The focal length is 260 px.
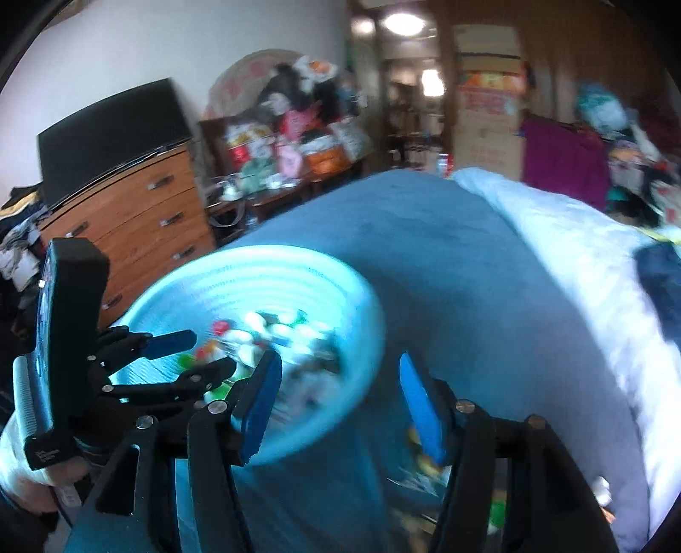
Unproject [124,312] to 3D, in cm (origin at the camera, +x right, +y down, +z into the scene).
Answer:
(-101.1, 11.8, 91.1)

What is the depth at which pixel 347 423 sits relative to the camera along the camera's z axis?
0.930ft

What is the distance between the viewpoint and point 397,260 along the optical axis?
0.566 m

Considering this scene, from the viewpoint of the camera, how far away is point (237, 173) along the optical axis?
4.377ft

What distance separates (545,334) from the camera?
1.173ft

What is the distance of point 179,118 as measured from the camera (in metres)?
0.966

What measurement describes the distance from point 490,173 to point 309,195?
1075 mm

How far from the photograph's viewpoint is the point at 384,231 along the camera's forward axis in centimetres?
67.9

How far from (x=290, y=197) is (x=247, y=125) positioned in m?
0.535

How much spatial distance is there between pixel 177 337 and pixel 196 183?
1.132 m

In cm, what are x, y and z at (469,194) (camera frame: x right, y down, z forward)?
(51.6, -37.0, 89.9)

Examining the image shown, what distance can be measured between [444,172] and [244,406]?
1.878 metres

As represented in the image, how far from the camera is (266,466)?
239 mm

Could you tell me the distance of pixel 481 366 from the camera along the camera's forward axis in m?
0.333

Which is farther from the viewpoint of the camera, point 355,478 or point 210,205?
point 210,205

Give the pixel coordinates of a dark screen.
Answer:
(110, 131)

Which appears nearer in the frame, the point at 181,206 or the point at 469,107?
the point at 181,206

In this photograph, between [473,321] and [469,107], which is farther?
[469,107]
